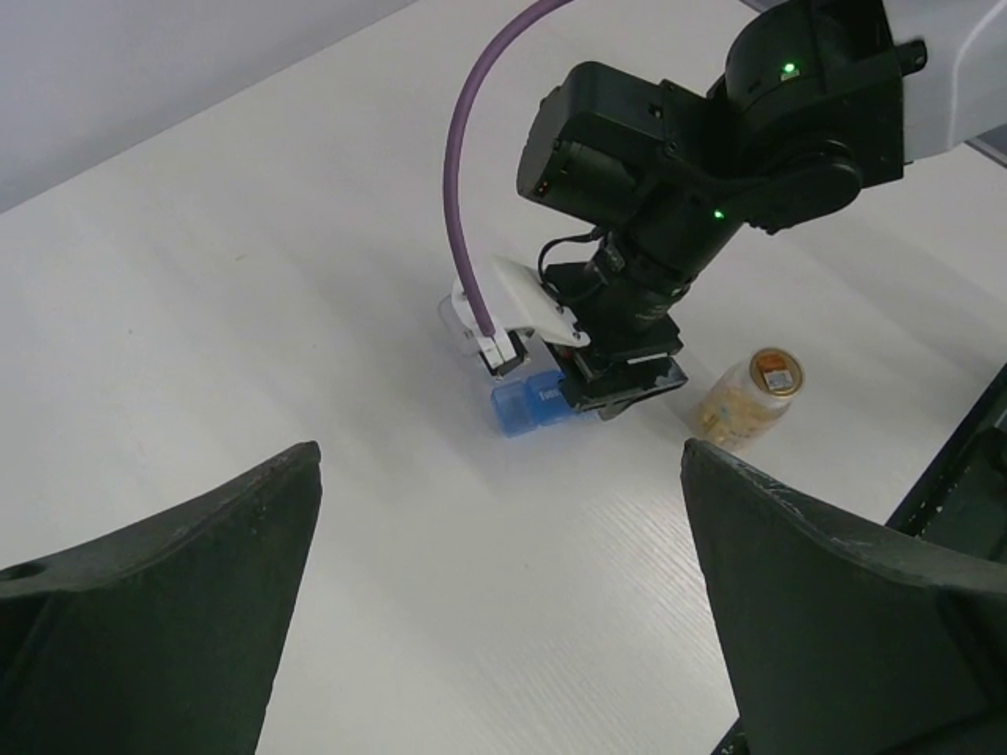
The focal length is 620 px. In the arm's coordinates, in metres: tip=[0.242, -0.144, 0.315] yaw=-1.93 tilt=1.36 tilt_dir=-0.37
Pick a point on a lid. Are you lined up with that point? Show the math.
Lid: at (778, 373)
Where the gripper would land, going straight down: (489, 611)
Gap right in the picture ≈ 0.190 m
Gap up in the picture ≈ 0.139 m
Picture right, in the arm's axes = (cos(yaw), sin(yaw)) = (cos(-1.93), sin(-1.93)) = (-0.352, -0.936)
Picture up, in the arm's axes = (-sin(yaw), cos(yaw)) = (0.936, -0.352)
Move = gap right · picture right + gap up · picture up = 0.190 · (-0.352, -0.936) + 0.139 · (0.936, -0.352) = (0.063, -0.227) m
Goal = tip + move = (0.242, -0.144) + (0.063, -0.227) = (0.305, -0.371) m
Distance to move = √(0.063² + (-0.227)²) = 0.236 m
Lined up (within 0.02 m)? 0.236 ≥ 0.02, so no
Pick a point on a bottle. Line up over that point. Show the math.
Bottle: at (749, 400)
Where the gripper would land, going straight down: (489, 611)
Gap right in the picture ≈ 0.175 m
Gap up in the picture ≈ 0.126 m
Picture right, in the arm's axes = (cos(yaw), sin(yaw)) = (cos(-1.93), sin(-1.93)) = (-0.352, -0.936)
Picture up, in the arm's axes = (-sin(yaw), cos(yaw)) = (0.936, -0.352)
Move = gap right · picture right + gap up · picture up = 0.175 · (-0.352, -0.936) + 0.126 · (0.936, -0.352) = (0.056, -0.208) m
Goal = tip + move = (0.242, -0.144) + (0.056, -0.208) = (0.298, -0.352) m
Distance to move = √(0.056² + (-0.208)²) = 0.215 m
Lined up to begin with (within 0.02 m)? 0.215 ≥ 0.02, so no
